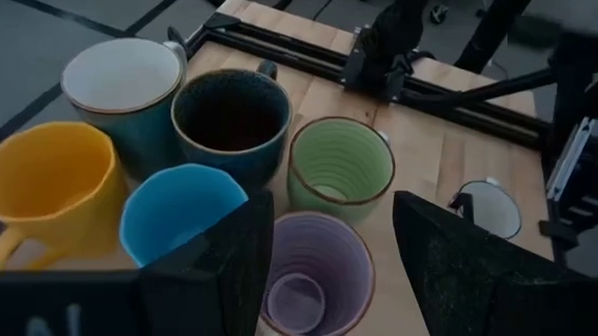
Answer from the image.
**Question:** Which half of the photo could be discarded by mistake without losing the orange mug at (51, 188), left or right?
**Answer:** Right

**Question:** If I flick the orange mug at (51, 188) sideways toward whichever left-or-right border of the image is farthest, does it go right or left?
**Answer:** Right

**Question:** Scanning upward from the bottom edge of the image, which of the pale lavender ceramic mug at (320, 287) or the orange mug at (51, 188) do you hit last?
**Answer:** The orange mug

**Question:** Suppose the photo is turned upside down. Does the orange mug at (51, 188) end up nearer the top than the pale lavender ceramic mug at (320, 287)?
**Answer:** No

